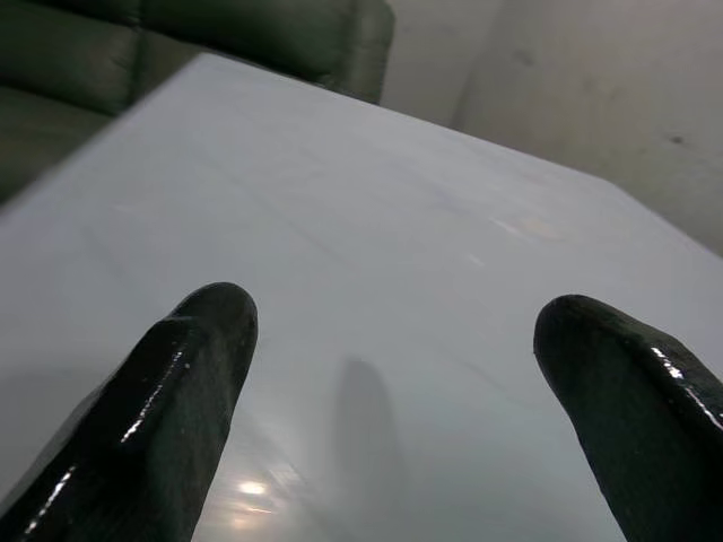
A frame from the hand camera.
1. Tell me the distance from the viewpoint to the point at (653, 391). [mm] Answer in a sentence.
The camera is separated from the point at (653, 391) by 67 mm.
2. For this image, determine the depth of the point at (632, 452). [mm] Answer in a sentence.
The point at (632, 452) has a depth from the camera of 71 mm.
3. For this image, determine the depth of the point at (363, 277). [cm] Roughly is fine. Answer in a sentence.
The distance between the lens and the point at (363, 277) is 25 cm.
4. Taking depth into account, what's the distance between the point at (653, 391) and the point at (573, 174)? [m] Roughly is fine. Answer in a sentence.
The real-world distance between the point at (653, 391) and the point at (573, 174) is approximately 0.86 m.
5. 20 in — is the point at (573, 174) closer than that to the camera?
No
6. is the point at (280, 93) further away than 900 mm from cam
No
